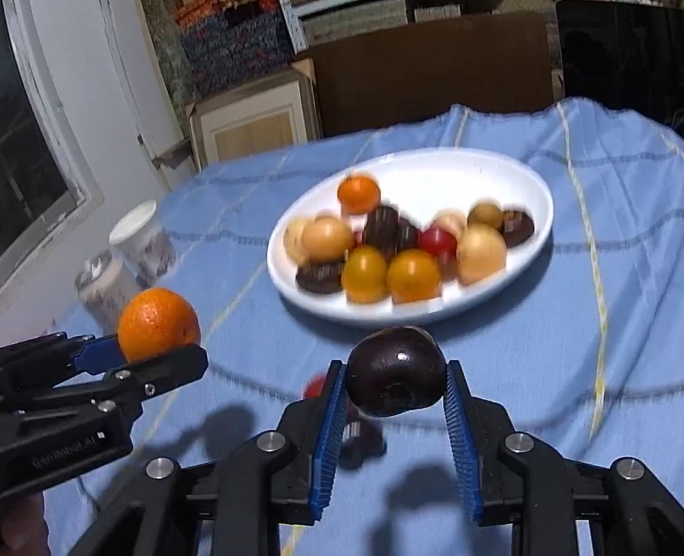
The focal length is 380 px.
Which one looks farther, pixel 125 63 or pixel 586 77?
pixel 125 63

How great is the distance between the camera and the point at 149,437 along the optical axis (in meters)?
0.26

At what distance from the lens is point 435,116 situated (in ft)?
3.86

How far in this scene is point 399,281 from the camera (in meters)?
0.26

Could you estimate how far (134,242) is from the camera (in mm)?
390

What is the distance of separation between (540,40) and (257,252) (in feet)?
3.62

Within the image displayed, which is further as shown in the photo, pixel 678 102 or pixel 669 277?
pixel 678 102

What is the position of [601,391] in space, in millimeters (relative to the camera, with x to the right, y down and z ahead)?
(132, 60, 154)

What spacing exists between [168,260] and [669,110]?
134.1 centimetres

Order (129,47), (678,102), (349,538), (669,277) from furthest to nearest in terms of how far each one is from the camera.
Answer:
(129,47)
(678,102)
(669,277)
(349,538)

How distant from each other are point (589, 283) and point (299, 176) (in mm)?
431

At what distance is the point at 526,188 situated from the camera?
0.31 metres

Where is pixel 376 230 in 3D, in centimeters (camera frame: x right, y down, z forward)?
(2.6, -3.5, 27.7)

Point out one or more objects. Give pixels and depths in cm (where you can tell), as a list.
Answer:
- red fruit (316, 386)
- dark plum (396, 371): 10.8 cm
- white oval plate (517, 179): 32.5 cm

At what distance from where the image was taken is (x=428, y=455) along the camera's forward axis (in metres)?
0.19

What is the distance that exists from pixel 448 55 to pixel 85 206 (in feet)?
4.67

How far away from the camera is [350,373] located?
0.12m

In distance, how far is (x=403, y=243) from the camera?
0.28 m
